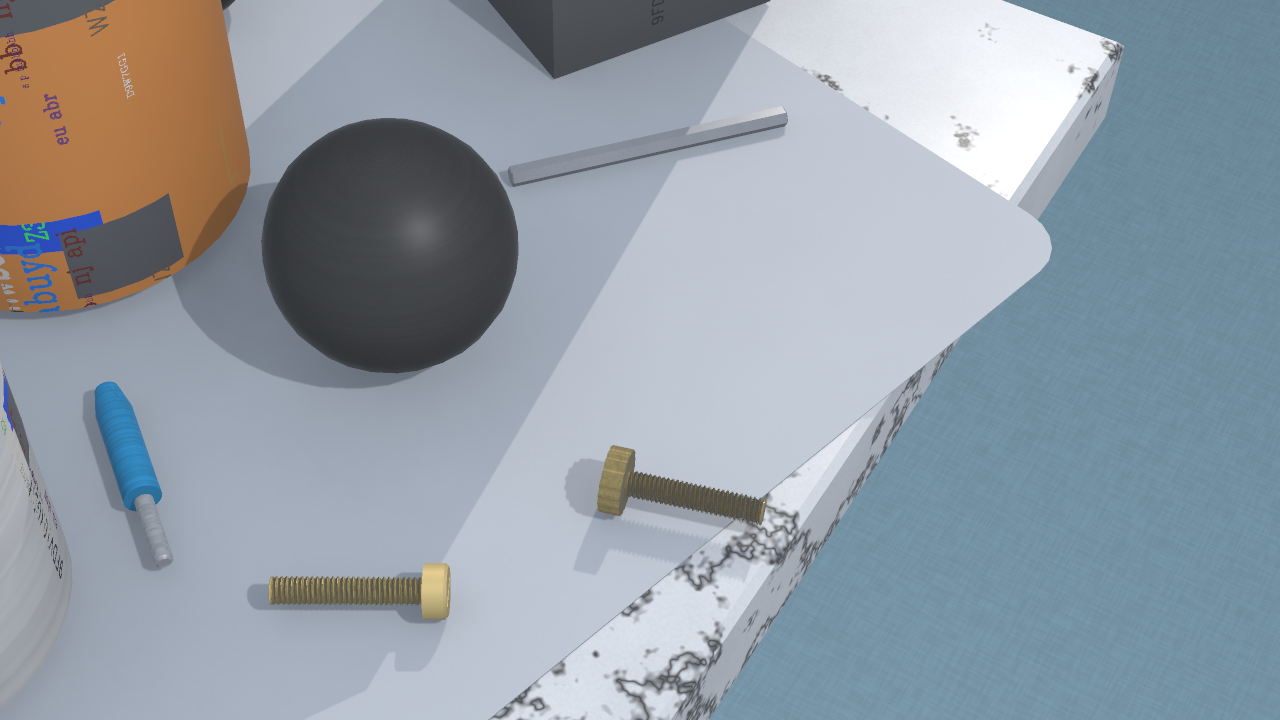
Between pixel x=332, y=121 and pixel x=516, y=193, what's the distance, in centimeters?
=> 5.5 centimeters
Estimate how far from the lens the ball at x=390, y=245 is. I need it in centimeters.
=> 37.7 centimeters
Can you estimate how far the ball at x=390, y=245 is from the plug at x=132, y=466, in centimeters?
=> 7.3 centimeters
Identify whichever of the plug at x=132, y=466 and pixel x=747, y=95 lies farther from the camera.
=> Pixel x=747, y=95
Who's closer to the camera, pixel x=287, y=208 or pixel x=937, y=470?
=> Pixel x=287, y=208
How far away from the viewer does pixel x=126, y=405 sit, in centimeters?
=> 40.1 centimeters
